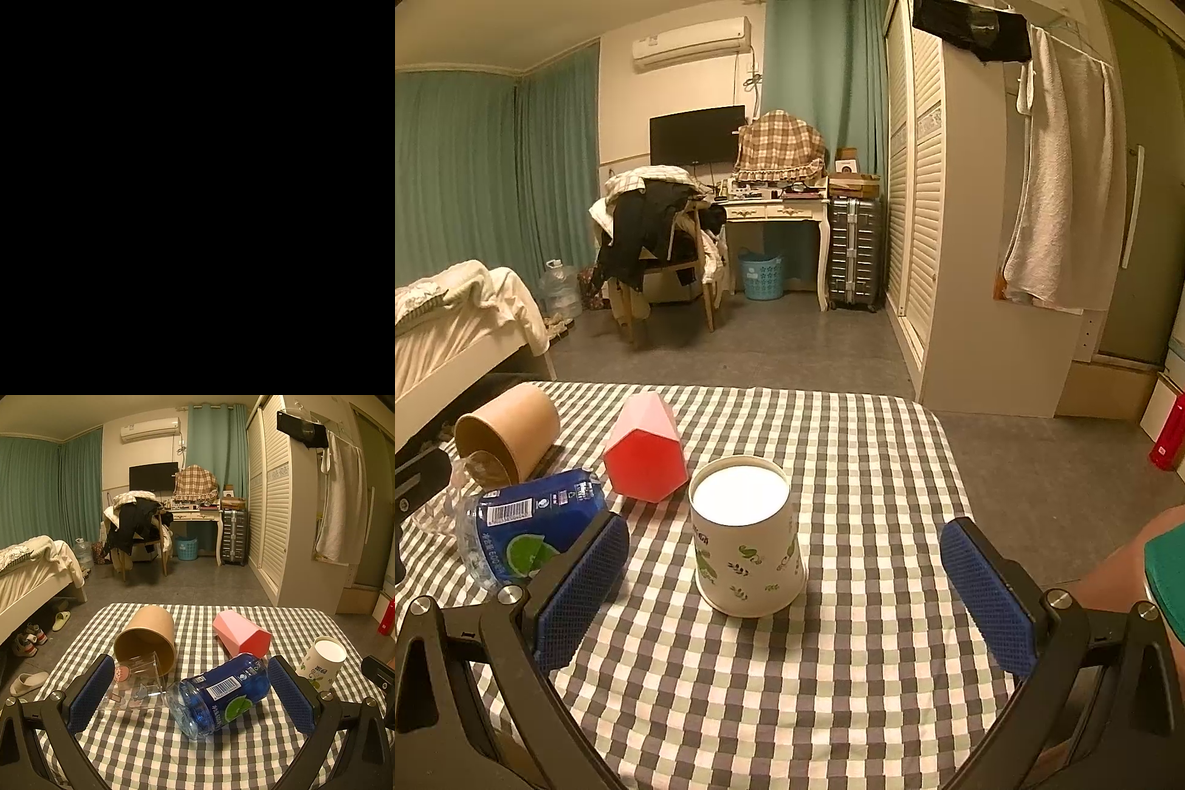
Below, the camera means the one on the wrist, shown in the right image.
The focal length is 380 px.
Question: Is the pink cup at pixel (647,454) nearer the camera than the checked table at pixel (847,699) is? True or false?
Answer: false

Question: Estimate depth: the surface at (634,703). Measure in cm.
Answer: 14.1 cm

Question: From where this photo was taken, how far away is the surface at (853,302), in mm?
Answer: 2345 mm

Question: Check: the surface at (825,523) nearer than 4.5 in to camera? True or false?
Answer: false

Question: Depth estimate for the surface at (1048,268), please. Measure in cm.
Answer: 94.5 cm

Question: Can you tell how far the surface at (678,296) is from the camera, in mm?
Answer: 2430 mm

